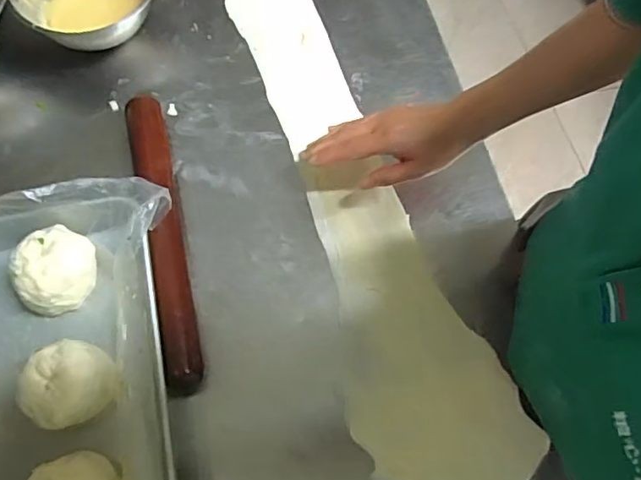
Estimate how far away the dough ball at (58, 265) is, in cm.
54.0
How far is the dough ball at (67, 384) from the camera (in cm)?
50.1
